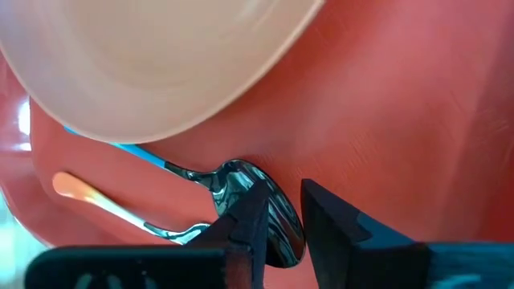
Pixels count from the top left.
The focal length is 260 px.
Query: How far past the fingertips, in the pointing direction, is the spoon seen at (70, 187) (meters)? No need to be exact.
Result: Roughly 0.09 m
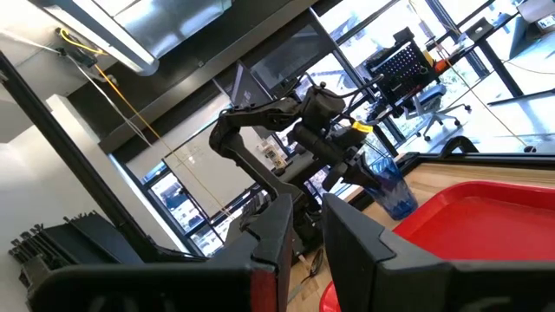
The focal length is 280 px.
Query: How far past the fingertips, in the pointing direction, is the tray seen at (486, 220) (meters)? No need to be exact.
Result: Roughly 0.27 m
